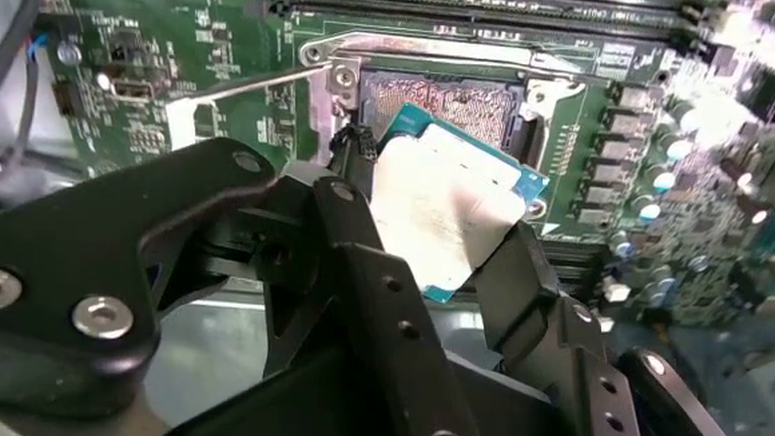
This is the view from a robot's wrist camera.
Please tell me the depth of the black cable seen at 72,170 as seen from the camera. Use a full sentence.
Looking through the camera, the black cable seen at 72,170 is about 23.4cm away.

